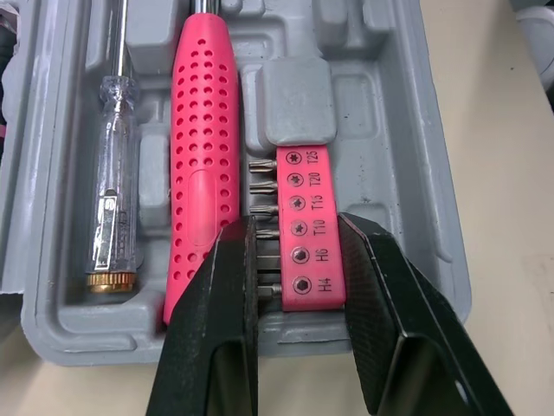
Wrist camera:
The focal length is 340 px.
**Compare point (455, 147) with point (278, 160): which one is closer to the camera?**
point (278, 160)

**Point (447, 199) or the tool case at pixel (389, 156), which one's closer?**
point (447, 199)

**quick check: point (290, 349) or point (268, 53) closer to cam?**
point (290, 349)

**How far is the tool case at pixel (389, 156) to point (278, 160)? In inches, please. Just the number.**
1.6

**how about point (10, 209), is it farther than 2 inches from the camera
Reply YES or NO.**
YES

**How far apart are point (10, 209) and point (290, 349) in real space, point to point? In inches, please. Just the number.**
3.2

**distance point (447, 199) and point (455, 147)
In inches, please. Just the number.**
1.9

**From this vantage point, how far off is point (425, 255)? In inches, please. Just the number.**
3.8

